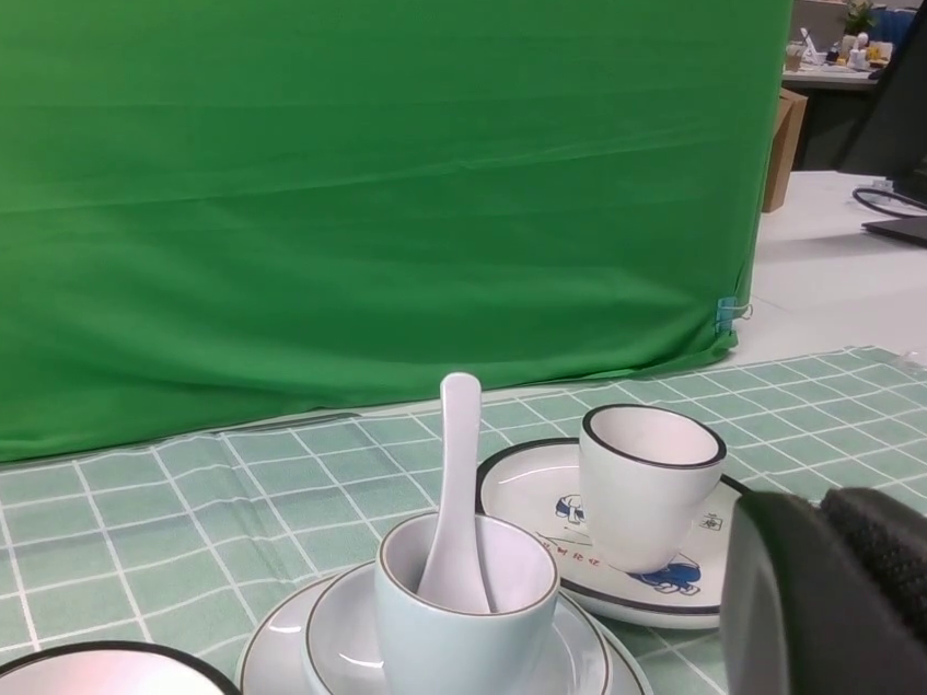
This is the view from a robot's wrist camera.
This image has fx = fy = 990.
Prompt: Which side of centre, left or right, is the only one the cup is absent from?
Response: left

Prompt: To move the cup closer to the middle of the picture, which way would it have to go, right or left?
Response: left

